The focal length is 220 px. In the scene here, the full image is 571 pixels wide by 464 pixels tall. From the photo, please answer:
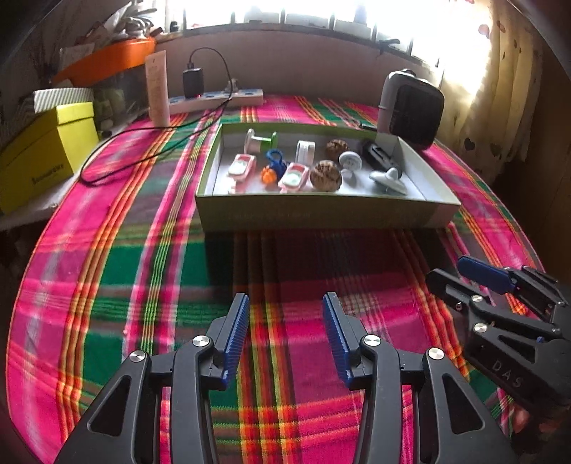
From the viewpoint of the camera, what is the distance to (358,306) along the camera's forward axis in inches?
5.33

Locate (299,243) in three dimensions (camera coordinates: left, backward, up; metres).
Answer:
(-0.011, -0.165, -0.001)

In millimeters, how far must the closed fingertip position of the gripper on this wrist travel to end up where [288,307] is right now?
6

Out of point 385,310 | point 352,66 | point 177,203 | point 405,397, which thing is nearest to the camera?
point 405,397

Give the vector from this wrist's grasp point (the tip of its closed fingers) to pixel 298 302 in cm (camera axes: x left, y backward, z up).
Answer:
(-0.9, -0.4, -0.3)

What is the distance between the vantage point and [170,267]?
143mm

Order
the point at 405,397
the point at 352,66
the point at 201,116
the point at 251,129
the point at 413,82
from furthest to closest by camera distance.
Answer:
the point at 352,66, the point at 201,116, the point at 413,82, the point at 251,129, the point at 405,397

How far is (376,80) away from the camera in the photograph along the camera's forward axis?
0.50 meters

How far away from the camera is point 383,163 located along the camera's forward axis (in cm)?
23.0

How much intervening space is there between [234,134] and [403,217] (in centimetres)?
20.9

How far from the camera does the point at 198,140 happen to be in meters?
0.27

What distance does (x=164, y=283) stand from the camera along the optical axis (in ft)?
0.44

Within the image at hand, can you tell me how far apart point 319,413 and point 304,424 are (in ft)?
0.03

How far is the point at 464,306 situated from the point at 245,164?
20.3 centimetres

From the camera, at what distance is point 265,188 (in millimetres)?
201

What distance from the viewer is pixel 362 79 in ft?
1.65

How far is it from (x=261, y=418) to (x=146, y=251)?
0.14 m

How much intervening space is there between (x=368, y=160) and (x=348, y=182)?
6.5 centimetres

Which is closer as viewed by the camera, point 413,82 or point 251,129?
point 251,129

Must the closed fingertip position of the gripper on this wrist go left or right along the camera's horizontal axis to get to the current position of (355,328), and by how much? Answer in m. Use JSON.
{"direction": "right", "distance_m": 0.030}

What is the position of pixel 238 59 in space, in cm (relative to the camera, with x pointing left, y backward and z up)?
(12.8, -43.8, 50.4)

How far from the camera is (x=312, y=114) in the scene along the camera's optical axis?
1.248ft

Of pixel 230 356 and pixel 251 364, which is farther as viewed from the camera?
pixel 251 364

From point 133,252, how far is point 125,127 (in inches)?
15.88

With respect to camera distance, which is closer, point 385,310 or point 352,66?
point 385,310

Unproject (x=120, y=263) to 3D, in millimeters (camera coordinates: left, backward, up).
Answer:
(132, -139, -17)

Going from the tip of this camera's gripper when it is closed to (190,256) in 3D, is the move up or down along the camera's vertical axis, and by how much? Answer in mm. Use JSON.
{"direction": "up", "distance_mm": 25}
